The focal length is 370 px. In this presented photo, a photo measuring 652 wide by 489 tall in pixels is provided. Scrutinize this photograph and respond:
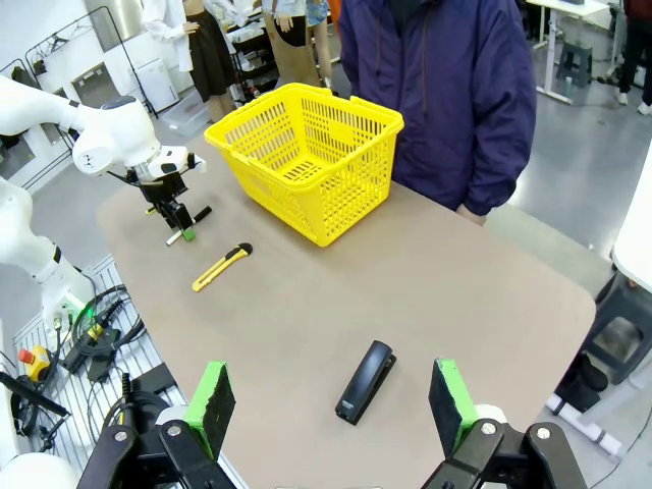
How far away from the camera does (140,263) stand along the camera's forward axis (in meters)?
0.784

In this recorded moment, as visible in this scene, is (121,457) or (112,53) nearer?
(121,457)

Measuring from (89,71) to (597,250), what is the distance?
479.6 centimetres

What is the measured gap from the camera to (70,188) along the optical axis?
3134mm

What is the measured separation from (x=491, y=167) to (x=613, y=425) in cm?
118.8

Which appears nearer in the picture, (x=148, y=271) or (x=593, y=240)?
(x=148, y=271)

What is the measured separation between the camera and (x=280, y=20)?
1838 millimetres

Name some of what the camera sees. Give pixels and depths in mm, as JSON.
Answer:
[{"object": "basket", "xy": [346, 204], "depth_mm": 653}]

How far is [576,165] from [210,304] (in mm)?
2413

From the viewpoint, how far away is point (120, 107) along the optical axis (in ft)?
1.866

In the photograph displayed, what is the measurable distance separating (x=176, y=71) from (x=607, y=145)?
174.70 inches

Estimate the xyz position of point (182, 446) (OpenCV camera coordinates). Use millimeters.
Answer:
(-38, 50, 83)

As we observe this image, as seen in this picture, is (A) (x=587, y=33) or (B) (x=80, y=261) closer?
(B) (x=80, y=261)

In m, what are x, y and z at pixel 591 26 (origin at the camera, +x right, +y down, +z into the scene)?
(3.938, -3.371, 3.672)

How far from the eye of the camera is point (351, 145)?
2.494 feet

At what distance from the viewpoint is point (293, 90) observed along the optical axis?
79.3cm

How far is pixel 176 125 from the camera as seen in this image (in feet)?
10.440

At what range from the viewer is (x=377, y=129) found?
679 millimetres
